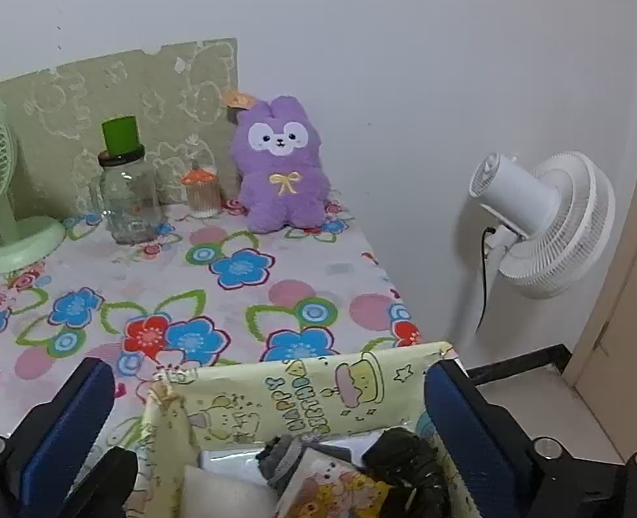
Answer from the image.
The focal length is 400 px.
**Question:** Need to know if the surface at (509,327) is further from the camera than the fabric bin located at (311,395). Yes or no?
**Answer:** Yes.

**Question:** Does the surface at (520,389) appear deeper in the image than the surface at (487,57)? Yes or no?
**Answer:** Yes.

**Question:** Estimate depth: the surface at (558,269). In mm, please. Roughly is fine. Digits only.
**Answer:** 580

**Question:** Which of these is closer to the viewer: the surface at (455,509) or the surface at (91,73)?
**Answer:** surface at (455,509)

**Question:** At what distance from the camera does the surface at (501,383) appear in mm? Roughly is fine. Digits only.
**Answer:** 1245

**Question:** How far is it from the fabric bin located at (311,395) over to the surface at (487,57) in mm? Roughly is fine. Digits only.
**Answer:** 710

